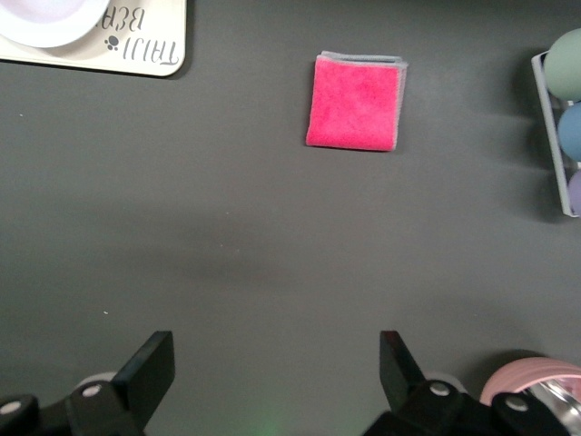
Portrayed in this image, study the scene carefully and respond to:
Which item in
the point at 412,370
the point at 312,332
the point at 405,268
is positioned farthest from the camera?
the point at 312,332

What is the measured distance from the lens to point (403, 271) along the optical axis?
0.53 meters

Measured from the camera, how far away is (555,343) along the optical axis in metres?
0.54

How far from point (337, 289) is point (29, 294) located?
515 millimetres

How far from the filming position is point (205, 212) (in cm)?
53.3

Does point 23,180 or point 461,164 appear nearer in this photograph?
point 461,164

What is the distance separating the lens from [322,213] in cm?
51.9

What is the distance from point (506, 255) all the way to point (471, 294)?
7.6cm

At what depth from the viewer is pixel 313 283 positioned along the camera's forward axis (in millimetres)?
546

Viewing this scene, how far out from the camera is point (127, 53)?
1.596ft

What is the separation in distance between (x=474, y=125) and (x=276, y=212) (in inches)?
11.79

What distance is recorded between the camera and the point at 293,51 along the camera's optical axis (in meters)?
0.47

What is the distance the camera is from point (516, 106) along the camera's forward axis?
465mm

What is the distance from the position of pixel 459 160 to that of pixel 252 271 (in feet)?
1.12

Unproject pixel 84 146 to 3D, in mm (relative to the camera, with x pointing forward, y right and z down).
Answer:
(524, -314, -109)

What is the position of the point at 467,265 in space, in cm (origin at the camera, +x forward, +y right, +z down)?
(52.0, 25.9, 6.9)

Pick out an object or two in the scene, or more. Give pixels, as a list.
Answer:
- plate (45, 14)

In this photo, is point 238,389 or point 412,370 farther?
point 238,389
